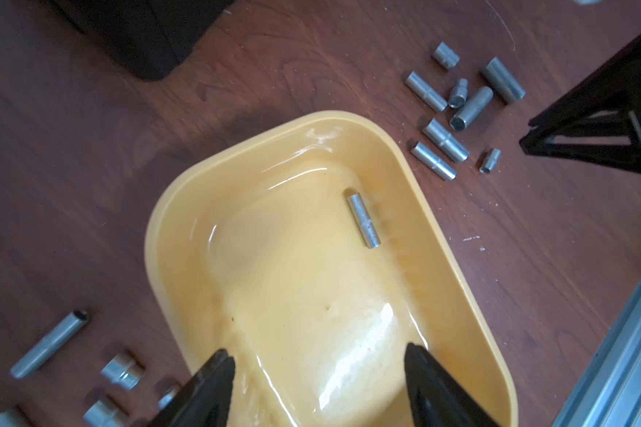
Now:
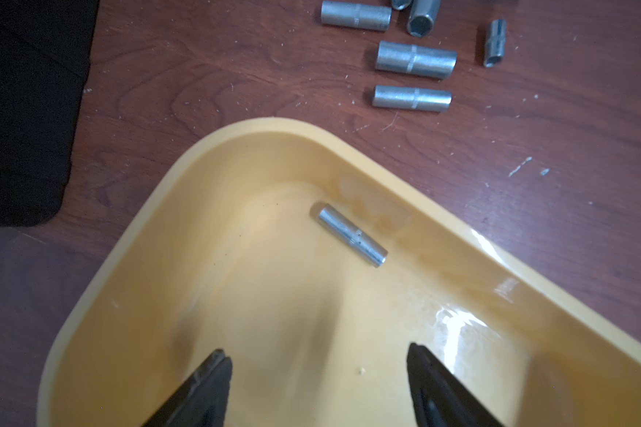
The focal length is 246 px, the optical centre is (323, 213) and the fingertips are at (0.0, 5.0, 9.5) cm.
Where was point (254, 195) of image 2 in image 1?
[313, 159]
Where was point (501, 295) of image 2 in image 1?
[437, 301]
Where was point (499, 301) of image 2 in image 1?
[432, 304]
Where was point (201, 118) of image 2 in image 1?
[300, 87]
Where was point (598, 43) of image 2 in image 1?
[537, 196]
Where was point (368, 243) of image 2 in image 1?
[372, 231]
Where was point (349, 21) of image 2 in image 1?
[421, 93]
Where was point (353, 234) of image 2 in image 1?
[366, 220]
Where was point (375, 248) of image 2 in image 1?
[374, 236]
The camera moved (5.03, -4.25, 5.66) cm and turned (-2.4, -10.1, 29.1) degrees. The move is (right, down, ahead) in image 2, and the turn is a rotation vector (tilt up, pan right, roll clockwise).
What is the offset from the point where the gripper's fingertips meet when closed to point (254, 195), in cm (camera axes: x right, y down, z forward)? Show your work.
Match in image 1: (313, 159)
Lens distortion: small
Corrected for the turn = (313, 159) rotated by (2.4, 10.1, -29.1) degrees = (327, 150)
Parallax in x = 327 - 254 = 73 px
Pixels from centre = 327 - 323 = 4 px
Depth = (focal length × move right - pixels from centre × move ahead) / parallax = (246 × 5.03 - 4 × 5.66) / 73 = (1237.38 - 22.64) / 73 = 1214.74 / 73 = 16.6 cm
Right of the camera = (x - centre x) × depth / focal length = (254 - 323) × 16.6 / 246 = -4.7 cm
Down from the camera = (y - centre y) × depth / focal length = (195 - 213) × 16.6 / 246 = -1.2 cm
From the fingertips = (right, down, depth) - fingertips = (-4.7, -1.2, 16.6) - (0.0, 5.0, 9.5) = (-4.7, -6.2, 7.1) cm
Between the fingers? no
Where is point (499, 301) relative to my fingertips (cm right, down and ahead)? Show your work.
Match in image 1: (432, 304)
Lens distortion: small
Corrected for the turn = (432, 304) rotated by (2.4, 10.1, -29.1) degrees = (519, 220)
Parallax in y = 220 - 301 = -81 px
Pixels from centre = 220 - 213 = 7 px
Depth = (focal length × move down - pixels from centre × move ahead) / parallax = (246 × (-4.25) - 7 × 5.66) / (-81) = (-1045.5 - 39.62) / (-81) = -1085.12 / (-81) = 13.4 cm
Right of the camera ≈ 9.6 cm
Down from the camera ≈ 4.6 cm
From the fingertips = (right, down, depth) - fingertips = (9.6, 4.6, 13.4) - (0.0, 5.0, 9.5) = (9.6, -0.4, 3.9) cm
Between the fingers? no
